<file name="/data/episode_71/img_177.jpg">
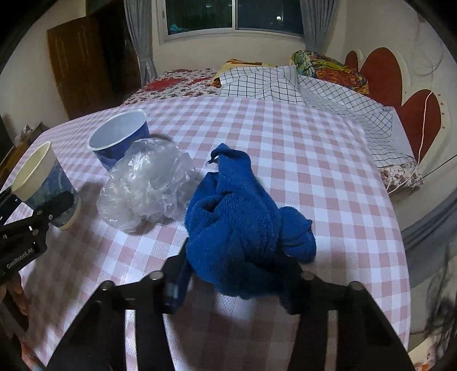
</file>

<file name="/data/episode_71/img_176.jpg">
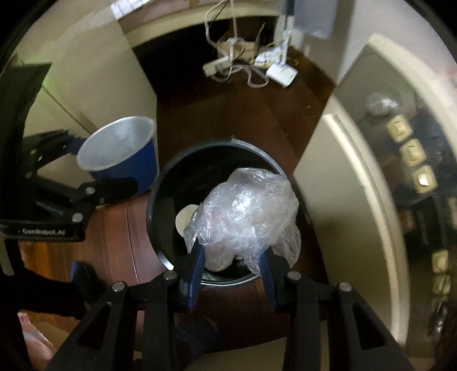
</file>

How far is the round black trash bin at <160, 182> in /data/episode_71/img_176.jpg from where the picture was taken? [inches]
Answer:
The distance from the camera to the round black trash bin at <160, 182> in /data/episode_71/img_176.jpg is 11.0 inches.
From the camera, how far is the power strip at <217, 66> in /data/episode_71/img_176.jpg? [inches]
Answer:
Looking through the camera, the power strip at <217, 66> in /data/episode_71/img_176.jpg is about 25.9 inches away.
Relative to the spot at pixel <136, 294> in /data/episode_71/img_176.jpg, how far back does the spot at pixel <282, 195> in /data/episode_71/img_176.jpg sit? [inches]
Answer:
Measured from the camera, the spot at pixel <282, 195> in /data/episode_71/img_176.jpg sits behind the spot at pixel <136, 294> in /data/episode_71/img_176.jpg by 2.0 inches.
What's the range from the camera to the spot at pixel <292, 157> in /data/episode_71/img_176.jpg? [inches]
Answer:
In camera coordinates, the spot at pixel <292, 157> in /data/episode_71/img_176.jpg has a depth of 21.0 inches.
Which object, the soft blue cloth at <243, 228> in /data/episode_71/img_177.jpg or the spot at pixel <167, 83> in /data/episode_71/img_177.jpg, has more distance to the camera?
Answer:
From the camera's viewpoint, the farther of the soft blue cloth at <243, 228> in /data/episode_71/img_177.jpg and the spot at pixel <167, 83> in /data/episode_71/img_177.jpg is the spot at pixel <167, 83> in /data/episode_71/img_177.jpg.
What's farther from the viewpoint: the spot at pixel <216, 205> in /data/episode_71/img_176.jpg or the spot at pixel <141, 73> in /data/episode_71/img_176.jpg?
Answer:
Of the spot at pixel <216, 205> in /data/episode_71/img_176.jpg and the spot at pixel <141, 73> in /data/episode_71/img_176.jpg, the one sitting further away is the spot at pixel <141, 73> in /data/episode_71/img_176.jpg.
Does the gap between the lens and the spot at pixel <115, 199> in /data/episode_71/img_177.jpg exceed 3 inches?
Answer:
yes
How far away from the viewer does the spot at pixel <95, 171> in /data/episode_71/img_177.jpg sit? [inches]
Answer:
The estimated depth of the spot at pixel <95, 171> in /data/episode_71/img_177.jpg from the camera is 7.4 inches.
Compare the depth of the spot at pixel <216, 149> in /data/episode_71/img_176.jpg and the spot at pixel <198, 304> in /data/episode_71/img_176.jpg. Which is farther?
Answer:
In terms of distance to the camera, between the spot at pixel <216, 149> in /data/episode_71/img_176.jpg and the spot at pixel <198, 304> in /data/episode_71/img_176.jpg the larger belongs to the spot at pixel <198, 304> in /data/episode_71/img_176.jpg.
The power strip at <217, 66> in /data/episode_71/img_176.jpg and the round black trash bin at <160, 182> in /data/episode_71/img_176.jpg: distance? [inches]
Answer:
The actual distance between the power strip at <217, 66> in /data/episode_71/img_176.jpg and the round black trash bin at <160, 182> in /data/episode_71/img_176.jpg is close to 27.5 inches.
